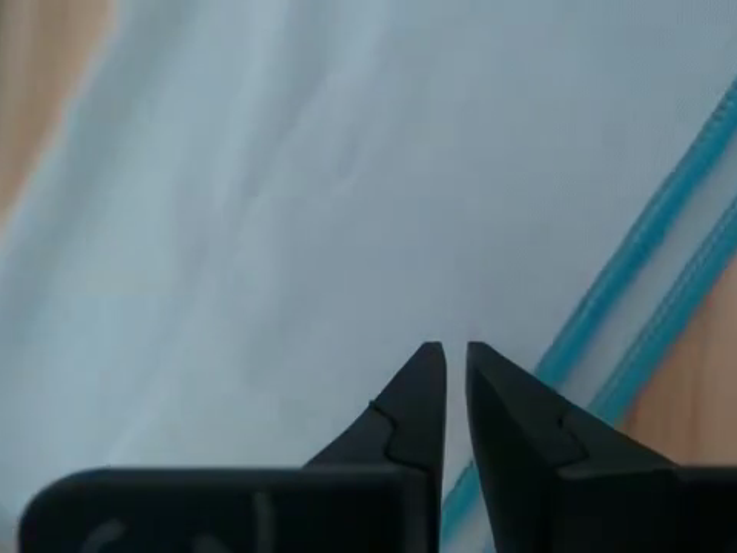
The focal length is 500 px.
What's the distance to the spot at column 528, row 424 from the camera position? Use a full sentence. The depth at the spot at column 528, row 424 is 0.067 m.
Tell me if the spot at column 56, row 97 is farther away than the spot at column 310, row 277. Write 1 for yes and 0 for no. 1
Next, the distance between the spot at column 618, row 214 and the spot at column 310, row 277. Use a full sentence. distance from the spot at column 618, row 214 to the spot at column 310, row 277 is roughly 0.085 m
Compute the depth of the spot at column 618, row 214 in camera coordinates. Use a full sentence. The distance between the lens and the spot at column 618, row 214 is 0.113 m.
Which of these is closer to the viewer: the spot at column 459, row 185 or the spot at column 76, row 59? Use a full sentence. Comparing how far the spot at column 459, row 185 and the spot at column 76, row 59 are from the camera, the nearer is the spot at column 459, row 185.
Distance from camera to the spot at column 13, row 354: does it exceed 0.41 m? Write 1 for yes and 0 for no. 0
